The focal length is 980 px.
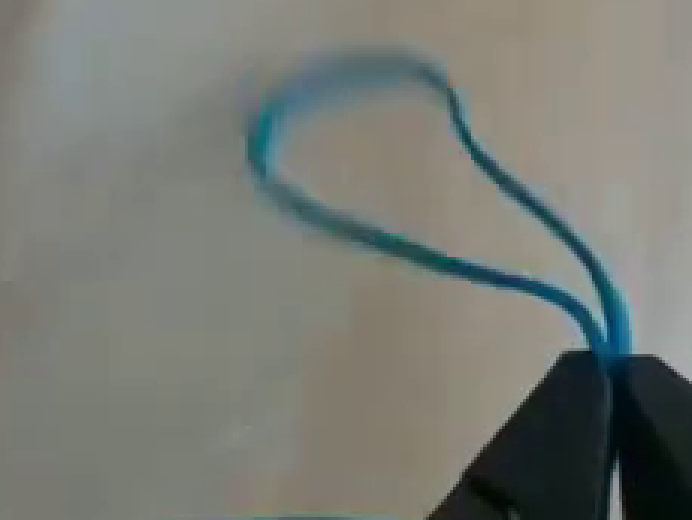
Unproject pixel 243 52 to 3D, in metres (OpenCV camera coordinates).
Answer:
(-0.014, -0.030, 0.149)

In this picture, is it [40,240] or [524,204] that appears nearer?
[40,240]

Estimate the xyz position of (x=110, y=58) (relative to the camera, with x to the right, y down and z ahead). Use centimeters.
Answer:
(-3.1, -2.7, 14.1)

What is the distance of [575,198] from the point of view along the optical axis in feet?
0.56

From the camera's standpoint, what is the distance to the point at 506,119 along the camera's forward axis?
16.5 centimetres

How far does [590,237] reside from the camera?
0.17 m

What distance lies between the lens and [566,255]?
0.17 m

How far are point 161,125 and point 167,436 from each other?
0.04 meters

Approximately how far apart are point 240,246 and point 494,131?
47mm

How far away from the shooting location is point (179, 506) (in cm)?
14.0

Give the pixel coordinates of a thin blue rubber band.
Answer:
[430,207]

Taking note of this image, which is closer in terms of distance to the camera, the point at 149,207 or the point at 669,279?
the point at 149,207

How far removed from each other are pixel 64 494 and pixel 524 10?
4.10 inches

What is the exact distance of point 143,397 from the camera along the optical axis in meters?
0.14

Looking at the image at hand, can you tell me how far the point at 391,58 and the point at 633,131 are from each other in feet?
0.16

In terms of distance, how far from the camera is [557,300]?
0.17 m

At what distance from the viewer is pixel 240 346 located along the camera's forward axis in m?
0.14
